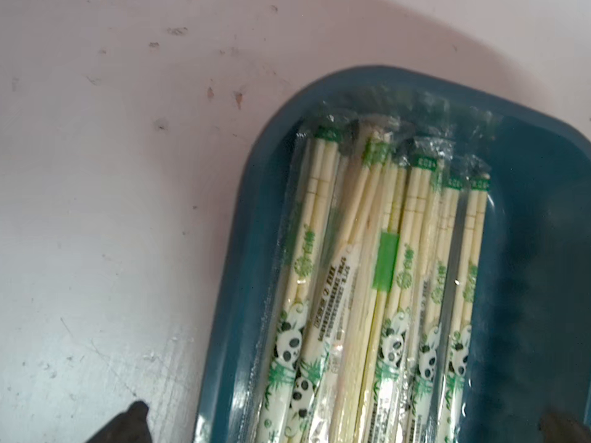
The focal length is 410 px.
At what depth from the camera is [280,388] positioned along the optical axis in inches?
7.18

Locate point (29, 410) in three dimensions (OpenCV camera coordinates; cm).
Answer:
(-10.5, 7.0, 18.1)

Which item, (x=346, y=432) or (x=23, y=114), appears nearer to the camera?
(x=23, y=114)

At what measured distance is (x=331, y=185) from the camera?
7.20 inches

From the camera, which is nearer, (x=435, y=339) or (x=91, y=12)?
(x=91, y=12)

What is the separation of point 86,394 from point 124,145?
9.8cm

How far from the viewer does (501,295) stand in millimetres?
204

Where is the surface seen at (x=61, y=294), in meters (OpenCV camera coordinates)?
(-0.092, 0.027, 0.178)

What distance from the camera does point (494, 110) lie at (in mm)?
148

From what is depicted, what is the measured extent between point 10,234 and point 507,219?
222mm

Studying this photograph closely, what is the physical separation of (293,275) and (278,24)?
105mm

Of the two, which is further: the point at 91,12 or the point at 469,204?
the point at 469,204

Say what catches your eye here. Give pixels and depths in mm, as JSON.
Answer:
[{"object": "storage box", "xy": [552, 256], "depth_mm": 180}]

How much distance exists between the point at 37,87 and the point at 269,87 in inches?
3.51

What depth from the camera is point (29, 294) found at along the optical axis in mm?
176

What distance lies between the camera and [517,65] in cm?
21.2

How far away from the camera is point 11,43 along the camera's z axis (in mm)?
164

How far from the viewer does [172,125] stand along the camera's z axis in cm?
17.9
